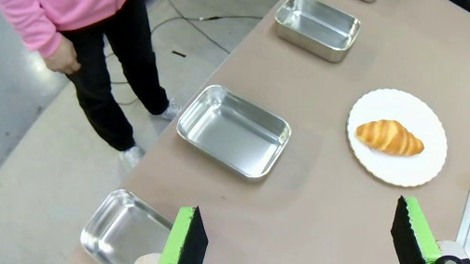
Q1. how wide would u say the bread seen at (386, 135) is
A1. 2.6 inches or so.

